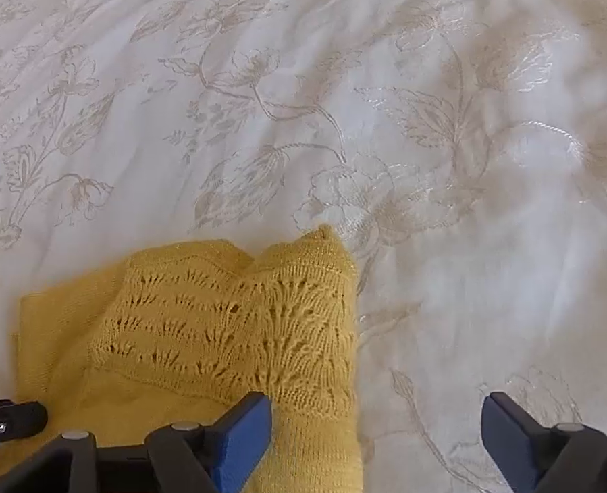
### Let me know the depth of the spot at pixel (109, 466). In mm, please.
Approximately 87 millimetres.

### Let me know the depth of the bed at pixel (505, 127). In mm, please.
Approximately 246 millimetres.

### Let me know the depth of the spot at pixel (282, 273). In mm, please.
Approximately 198 millimetres.

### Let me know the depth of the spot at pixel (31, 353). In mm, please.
Approximately 250 millimetres.

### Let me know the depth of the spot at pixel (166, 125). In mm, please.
Approximately 333 millimetres.

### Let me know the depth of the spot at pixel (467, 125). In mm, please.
Approximately 255 millimetres.

